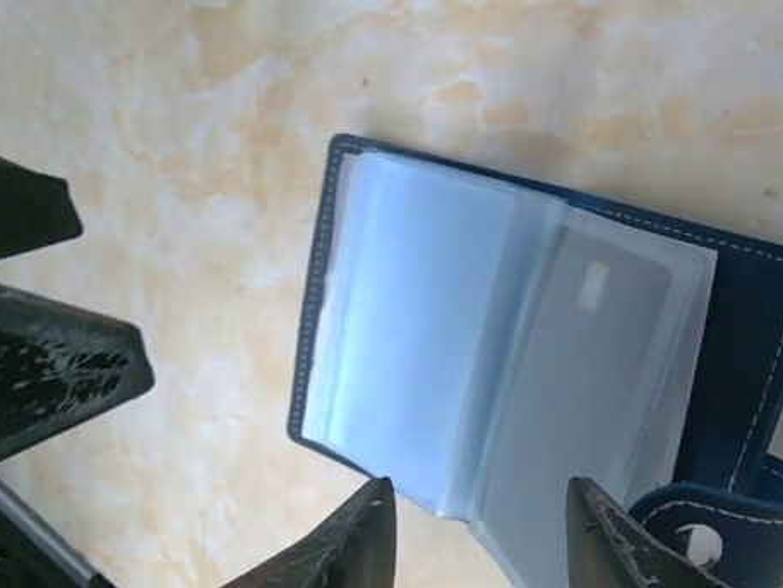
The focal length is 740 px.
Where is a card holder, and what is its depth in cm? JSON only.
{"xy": [729, 504], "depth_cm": 13.2}
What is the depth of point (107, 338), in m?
0.114
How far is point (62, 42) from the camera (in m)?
0.308
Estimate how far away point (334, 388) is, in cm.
23.8
